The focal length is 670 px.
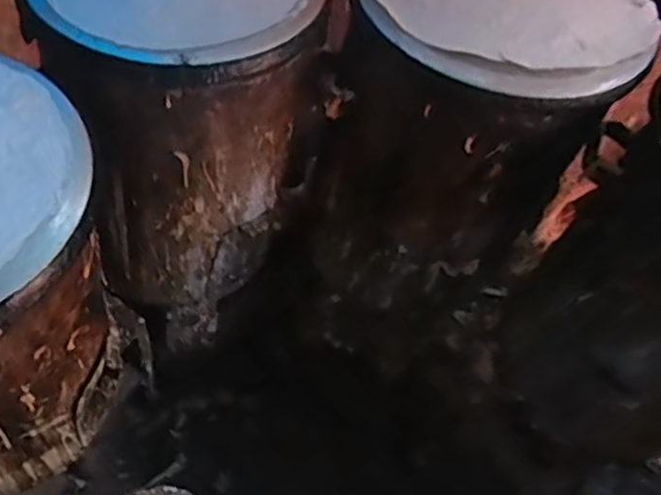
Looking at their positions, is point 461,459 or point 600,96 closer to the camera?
point 600,96

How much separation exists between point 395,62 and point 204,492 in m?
0.90

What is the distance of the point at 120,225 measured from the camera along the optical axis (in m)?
0.99

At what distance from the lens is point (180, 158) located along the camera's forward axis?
0.87 m

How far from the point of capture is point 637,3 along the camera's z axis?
3.136ft

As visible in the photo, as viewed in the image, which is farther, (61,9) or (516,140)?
(516,140)

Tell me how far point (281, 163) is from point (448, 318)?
1.327 ft

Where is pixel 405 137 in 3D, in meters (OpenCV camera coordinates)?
(0.090, -0.140, 0.930)

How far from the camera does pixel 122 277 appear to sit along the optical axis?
1.08 meters

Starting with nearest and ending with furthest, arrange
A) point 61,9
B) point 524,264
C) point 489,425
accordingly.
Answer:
point 61,9 → point 489,425 → point 524,264

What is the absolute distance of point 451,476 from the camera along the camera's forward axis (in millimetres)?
1317

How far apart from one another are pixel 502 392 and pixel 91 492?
2.612 feet

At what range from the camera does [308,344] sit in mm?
1417

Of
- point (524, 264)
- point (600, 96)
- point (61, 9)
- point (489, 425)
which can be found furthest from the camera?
point (524, 264)

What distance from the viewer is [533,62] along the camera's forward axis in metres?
0.86

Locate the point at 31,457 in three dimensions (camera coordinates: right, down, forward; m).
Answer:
(-0.381, 0.267, 0.781)

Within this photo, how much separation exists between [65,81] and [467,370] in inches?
32.43

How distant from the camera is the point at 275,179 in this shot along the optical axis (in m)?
1.04

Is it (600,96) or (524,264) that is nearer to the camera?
(600,96)

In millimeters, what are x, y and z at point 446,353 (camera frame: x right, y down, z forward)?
(199, 197, 1240)

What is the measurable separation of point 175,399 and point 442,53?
904mm

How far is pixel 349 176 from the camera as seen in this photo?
1.03 metres

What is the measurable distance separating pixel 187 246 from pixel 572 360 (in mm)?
614
